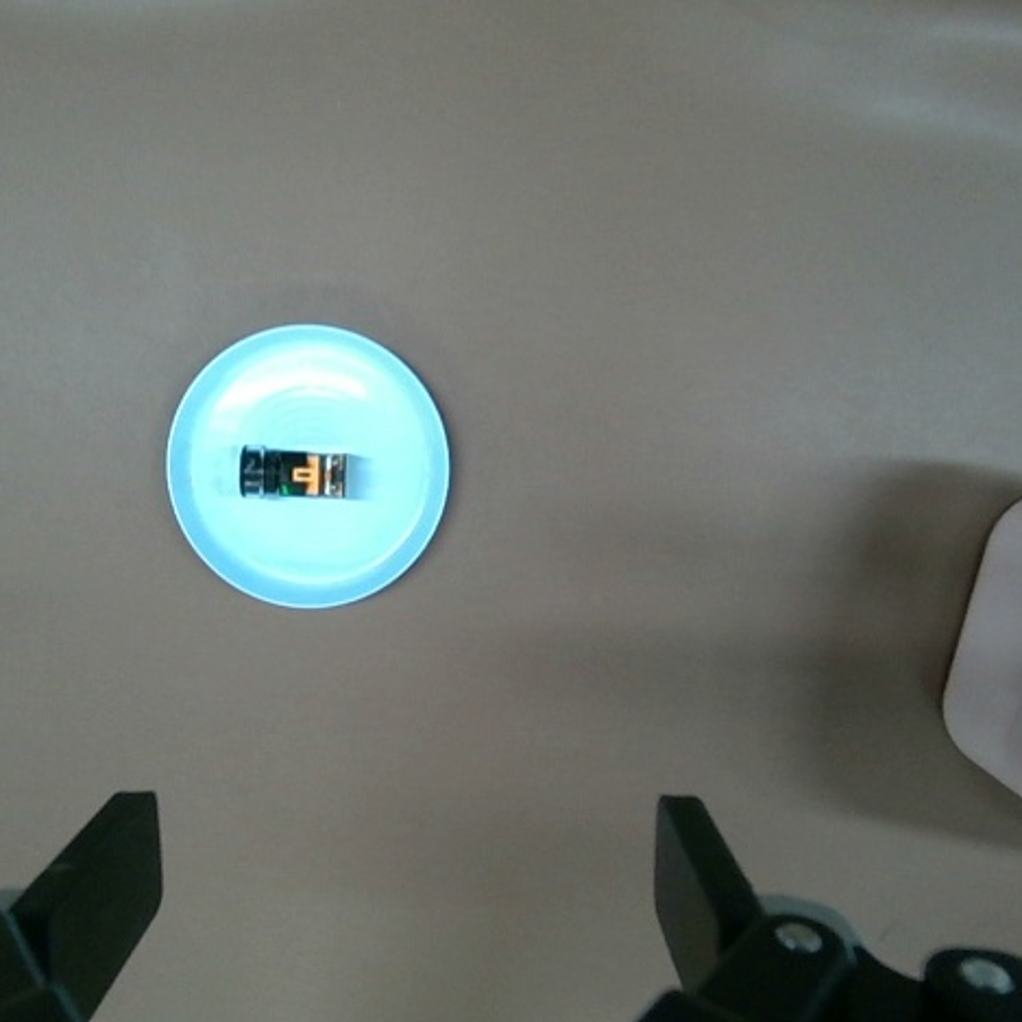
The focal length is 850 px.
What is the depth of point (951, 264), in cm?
56.0
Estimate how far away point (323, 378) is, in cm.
55.8
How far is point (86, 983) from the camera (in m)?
0.123
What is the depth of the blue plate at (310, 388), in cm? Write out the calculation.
True size ≈ 18.6 cm
Opposite edges: (308, 325), (308, 606)
Size in the image = 606 - 325 = 281 px
Depth = focal length · true size / size in the image = 850 · 18.6 / 281 = 56.3 cm
